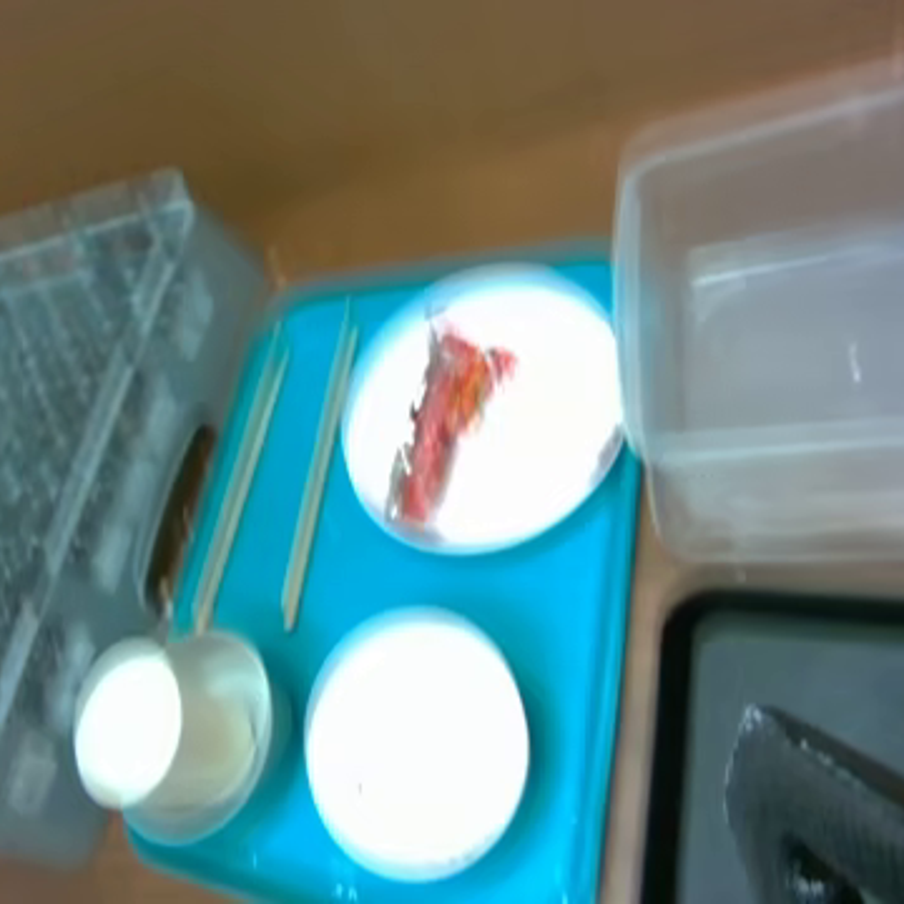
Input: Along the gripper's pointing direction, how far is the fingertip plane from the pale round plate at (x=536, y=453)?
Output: 37.5 cm
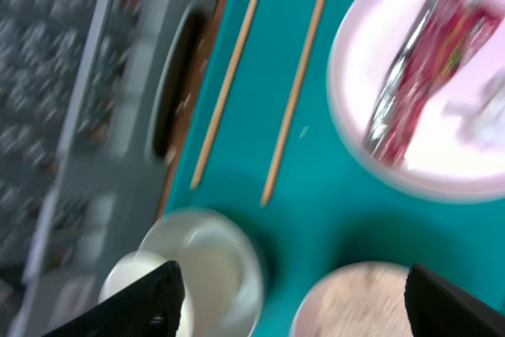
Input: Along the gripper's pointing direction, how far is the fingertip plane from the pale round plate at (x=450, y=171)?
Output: 13.0 cm
